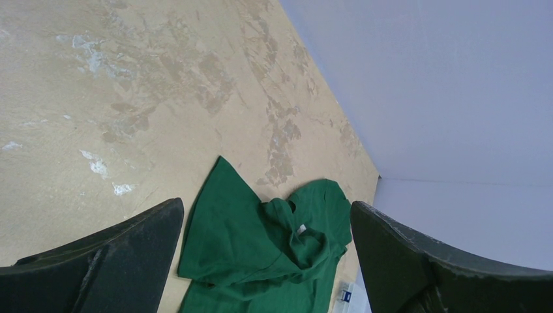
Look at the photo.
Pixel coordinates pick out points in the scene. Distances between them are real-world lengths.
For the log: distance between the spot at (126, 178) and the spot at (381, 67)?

I'd say 56.2 centimeters.

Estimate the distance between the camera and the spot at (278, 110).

I'd estimate 56.7 centimeters.

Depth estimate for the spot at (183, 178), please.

It's 39.9 centimeters away.

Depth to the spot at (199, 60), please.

The camera is 41.8 centimeters from the spot at (199, 60).

